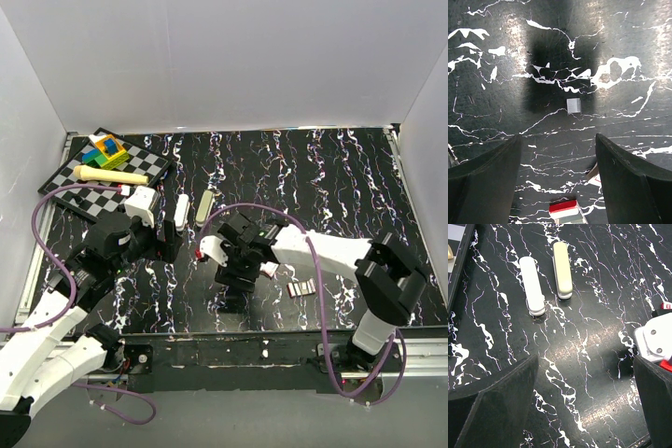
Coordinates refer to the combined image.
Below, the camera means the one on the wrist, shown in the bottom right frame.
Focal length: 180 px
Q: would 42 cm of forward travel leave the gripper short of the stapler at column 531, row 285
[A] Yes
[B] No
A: [B]
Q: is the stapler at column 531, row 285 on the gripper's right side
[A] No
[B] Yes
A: [A]
